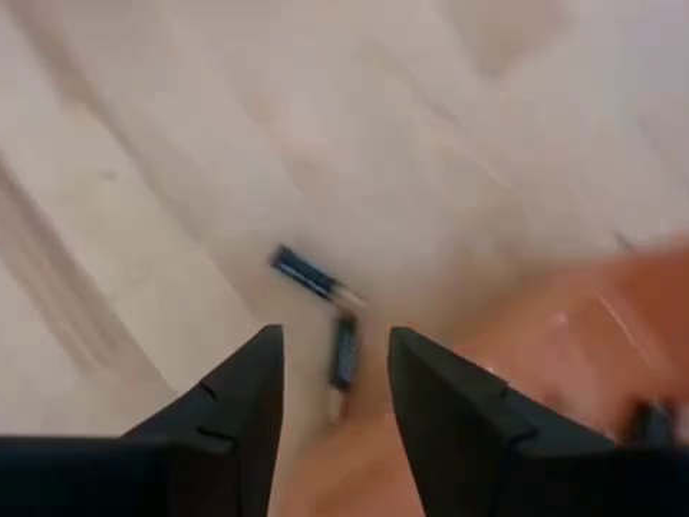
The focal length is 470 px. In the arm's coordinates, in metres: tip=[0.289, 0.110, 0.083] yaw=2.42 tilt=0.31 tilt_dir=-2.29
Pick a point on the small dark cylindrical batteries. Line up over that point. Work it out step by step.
Small dark cylindrical batteries: pixel (315, 277)
Spot straight below the gripper: (321, 294)
Error right in the image ≈ -0.003 m
Error up in the image ≈ 0.008 m
Image right, in the arm's axes = (cos(yaw), sin(yaw)) = (cos(2.42), sin(2.42)) = (-0.751, 0.661)
Image up, in the arm's axes = (-sin(yaw), cos(yaw)) = (-0.661, -0.751)
Move = error right × image right + error up × image up = -0.003 × (-0.751, 0.661) + 0.008 × (-0.661, -0.751) = (-0.003, -0.008) m
Target = tip + move = (0.289, 0.110) + (-0.003, -0.008) = (0.286, 0.102) m
Length of the move = √((-0.003)² + (-0.008)²) = 0.009 m
Lined up before moving (within 0.02 m)? 0.009 < 0.02, so yes
